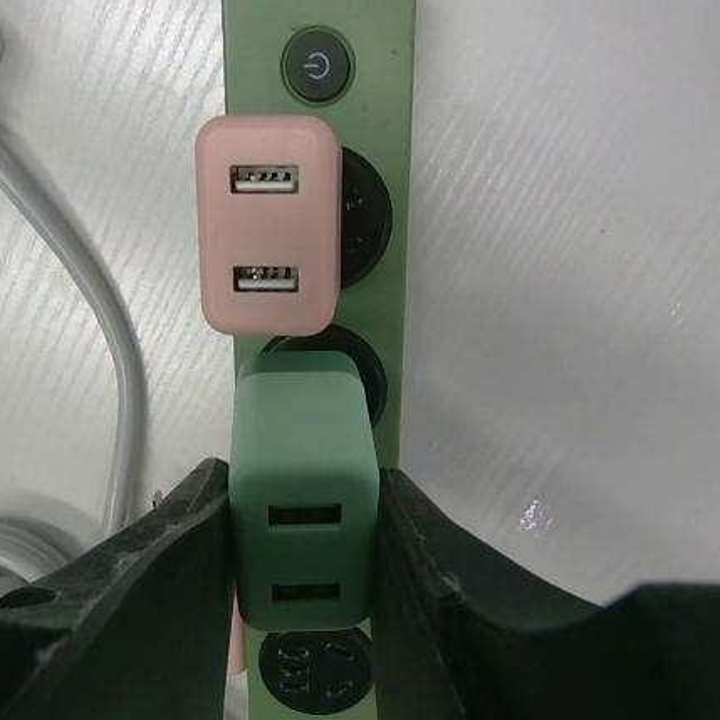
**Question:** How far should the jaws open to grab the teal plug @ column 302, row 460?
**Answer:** 2.5 cm

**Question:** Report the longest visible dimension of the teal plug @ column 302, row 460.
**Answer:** 5.6 cm

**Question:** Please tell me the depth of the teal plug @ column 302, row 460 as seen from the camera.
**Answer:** 11.3 cm

